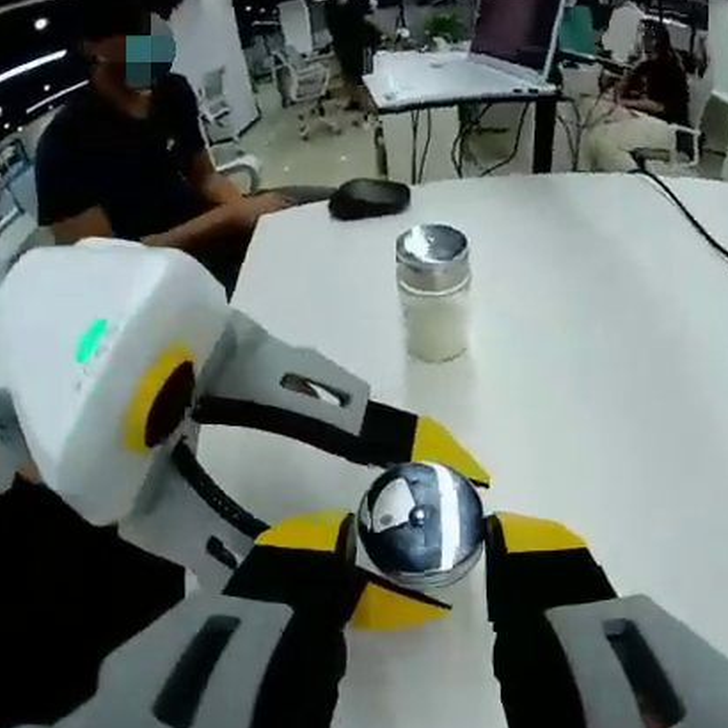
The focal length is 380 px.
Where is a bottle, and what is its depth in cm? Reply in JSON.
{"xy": [434, 269], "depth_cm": 21.2}
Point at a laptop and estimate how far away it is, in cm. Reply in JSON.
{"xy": [508, 59], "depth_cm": 48.8}
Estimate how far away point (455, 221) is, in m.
0.402
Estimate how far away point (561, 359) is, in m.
0.267
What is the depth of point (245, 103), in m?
3.642
